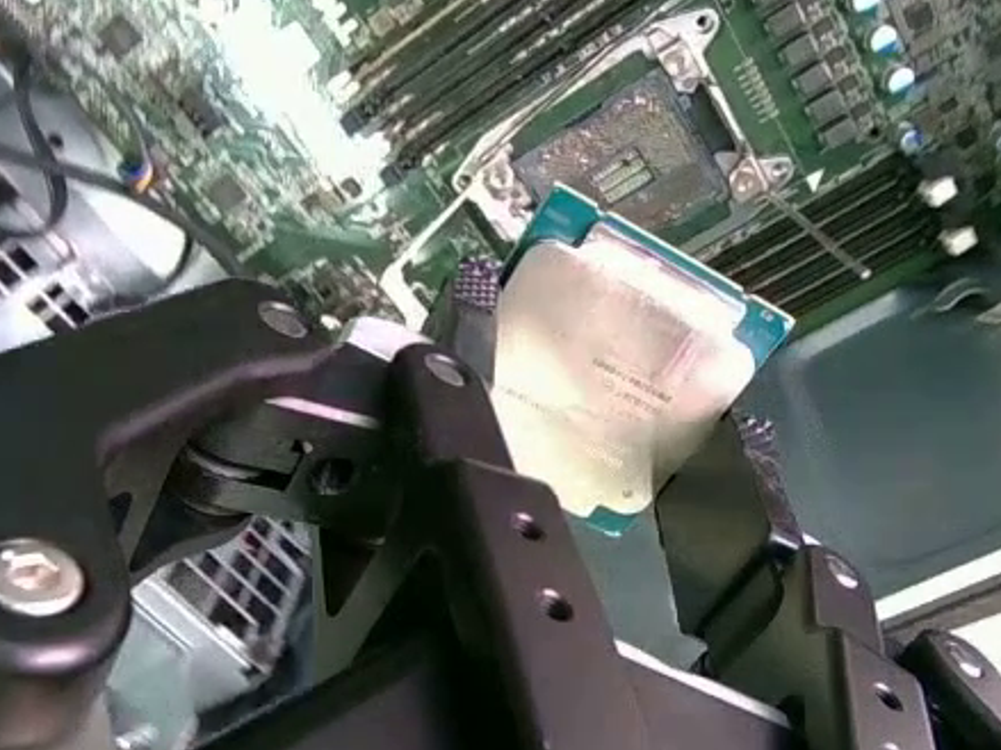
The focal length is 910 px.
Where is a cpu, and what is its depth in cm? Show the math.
Pixel: (609, 377)
Edges: (496, 303), (707, 430)
Size in pixels = √((707 - 496)² + (430 - 303)²) = 246 px
Physical size ≈ 4.0 cm
Depth = focal length × physical size / size in pixels = 910 × 4.0 / 246 = 14.8 cm
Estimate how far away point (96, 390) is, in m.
0.081
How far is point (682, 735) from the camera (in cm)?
8.3
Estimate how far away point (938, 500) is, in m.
0.252
